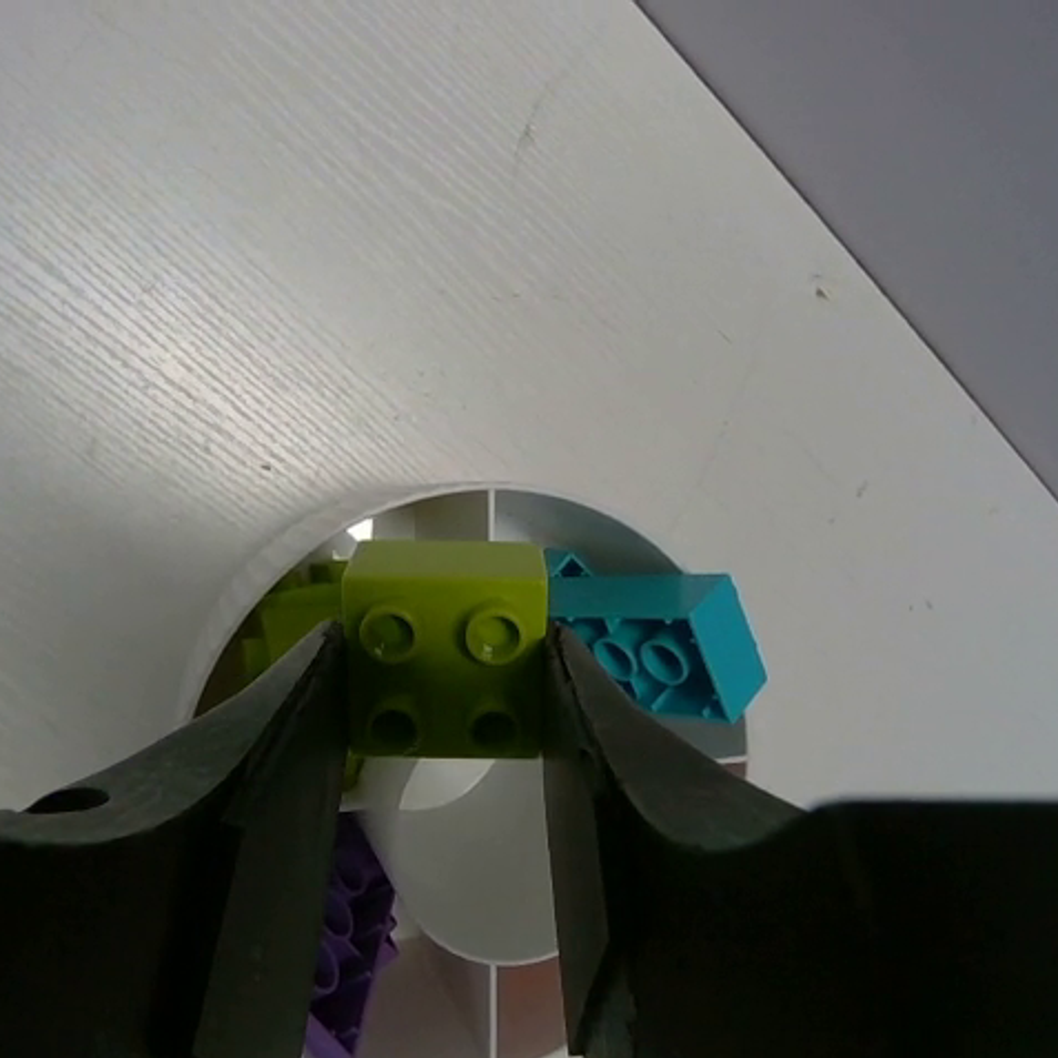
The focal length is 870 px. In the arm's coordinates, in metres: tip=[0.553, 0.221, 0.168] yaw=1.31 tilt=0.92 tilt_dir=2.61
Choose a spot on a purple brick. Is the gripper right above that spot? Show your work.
Purple brick: pixel (355, 965)
Going straight down, the gripper lands at: (447, 641)
Gap right in the image: about -0.005 m
Gap up in the image: about -0.083 m
Image right, in the arm's axes = (cos(yaw), sin(yaw)) = (cos(1.31), sin(1.31)) = (0.258, 0.966)
Image up, in the arm's axes = (-sin(yaw), cos(yaw)) = (-0.966, 0.258)
Move = gap right * image right + gap up * image up = -0.005 * (0.258, 0.966) + (-0.083) * (-0.966, 0.258) = (0.079, -0.026) m
Target = tip + move = (0.553, 0.221) + (0.079, -0.026) = (0.632, 0.195) m
Distance to move = sqrt(0.079^2 + (-0.026)^2) = 0.083 m
Lined up (within 0.02 m)? 0.083 >= 0.02, so no
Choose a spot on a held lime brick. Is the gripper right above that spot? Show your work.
Held lime brick: pixel (444, 648)
Going straight down, the gripper lands at: (447, 641)
Gap right in the image: about -0.004 m
Gap up in the image: about 0.000 m
Image right, in the arm's axes = (cos(yaw), sin(yaw)) = (cos(1.31), sin(1.31)) = (0.258, 0.966)
Image up, in the arm's axes = (-sin(yaw), cos(yaw)) = (-0.966, 0.258)
Move = gap right * image right + gap up * image up = -0.004 * (0.258, 0.966) + 0.000 * (-0.966, 0.258) = (-0.001, -0.004) m
Target = tip + move = (0.553, 0.221) + (-0.001, -0.004) = (0.552, 0.217) m
Distance to move = sqrt((-0.001)^2 + (-0.004)^2) = 0.004 m
Lined up (within 0.02 m)? 0.004 < 0.02, so yes
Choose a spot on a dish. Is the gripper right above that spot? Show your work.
Dish: pixel (398, 506)
Going straight down, the gripper lands at: (447, 641)
Gap right in the image: about 0.004 m
Gap up in the image: about 0.024 m
Image right, in the arm's axes = (cos(yaw), sin(yaw)) = (cos(1.31), sin(1.31)) = (0.258, 0.966)
Image up, in the arm's axes = (-sin(yaw), cos(yaw)) = (-0.966, 0.258)
Move = gap right * image right + gap up * image up = 0.004 * (0.258, 0.966) + 0.024 * (-0.966, 0.258) = (-0.022, 0.010) m
Target = tip + move = (0.553, 0.221) + (-0.022, 0.010) = (0.531, 0.231) m
Distance to move = sqrt((-0.022)^2 + 0.010^2) = 0.024 m
Lined up (within 0.02 m)? 0.024 >= 0.02, so no
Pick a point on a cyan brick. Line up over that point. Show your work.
Cyan brick: pixel (662, 644)
Going straight down, the gripper lands at: (447, 641)
Gap right in the image: about 0.067 m
Gap up in the image: about -0.008 m
Image right, in the arm's axes = (cos(yaw), sin(yaw)) = (cos(1.31), sin(1.31)) = (0.258, 0.966)
Image up, in the arm's axes = (-sin(yaw), cos(yaw)) = (-0.966, 0.258)
Move = gap right * image right + gap up * image up = 0.067 * (0.258, 0.966) + (-0.008) * (-0.966, 0.258) = (0.025, 0.063) m
Target = tip + move = (0.553, 0.221) + (0.025, 0.063) = (0.578, 0.284) m
Distance to move = sqrt(0.025^2 + 0.063^2) = 0.068 m
Lined up to begin with (within 0.02 m)? 0.068 >= 0.02, so no
